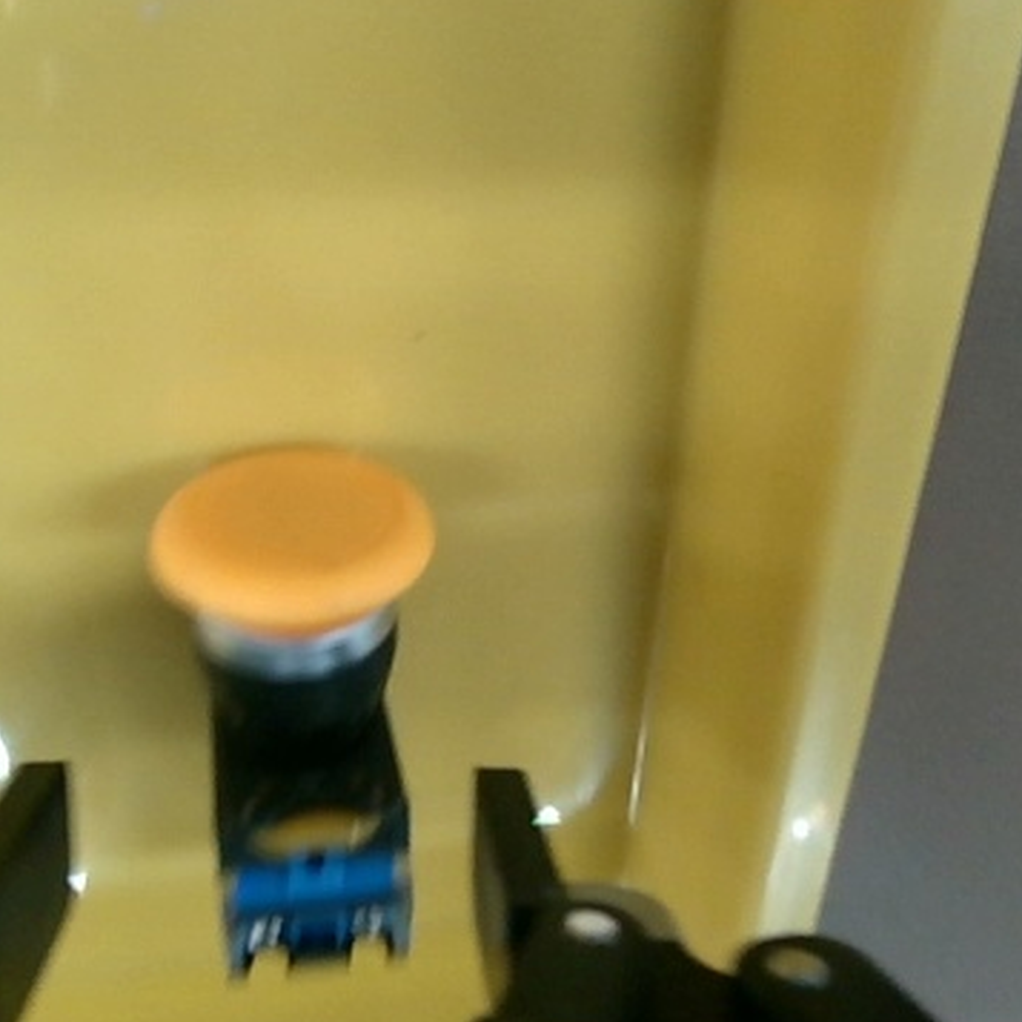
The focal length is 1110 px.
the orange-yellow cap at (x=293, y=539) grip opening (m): 0.040
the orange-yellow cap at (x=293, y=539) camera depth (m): 0.156
